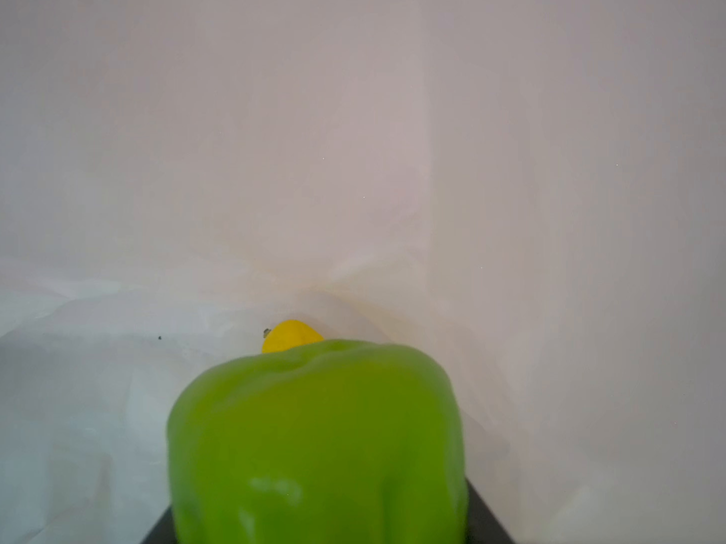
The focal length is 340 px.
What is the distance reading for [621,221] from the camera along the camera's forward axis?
0.34m

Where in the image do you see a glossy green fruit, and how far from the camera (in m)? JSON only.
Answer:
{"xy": [318, 447], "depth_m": 0.061}

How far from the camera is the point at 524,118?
0.991 feet

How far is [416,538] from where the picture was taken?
63mm

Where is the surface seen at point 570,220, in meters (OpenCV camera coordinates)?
(0.188, -0.045, 0.333)

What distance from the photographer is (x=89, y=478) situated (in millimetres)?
173

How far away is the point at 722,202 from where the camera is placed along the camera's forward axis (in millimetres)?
329

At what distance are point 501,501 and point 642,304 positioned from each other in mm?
205

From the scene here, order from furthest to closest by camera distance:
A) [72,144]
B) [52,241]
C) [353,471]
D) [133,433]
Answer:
[72,144] → [52,241] → [133,433] → [353,471]

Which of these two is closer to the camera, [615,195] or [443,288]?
[443,288]

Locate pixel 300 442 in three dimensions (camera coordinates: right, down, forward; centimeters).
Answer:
(-1.2, 2.9, 6.0)

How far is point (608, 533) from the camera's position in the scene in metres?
0.21

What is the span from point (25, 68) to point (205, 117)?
0.23m

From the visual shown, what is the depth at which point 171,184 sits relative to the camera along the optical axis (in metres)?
0.30

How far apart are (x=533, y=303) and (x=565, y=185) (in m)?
0.12

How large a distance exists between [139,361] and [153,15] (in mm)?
294

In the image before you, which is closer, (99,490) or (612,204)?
(99,490)

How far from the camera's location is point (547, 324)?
294 millimetres
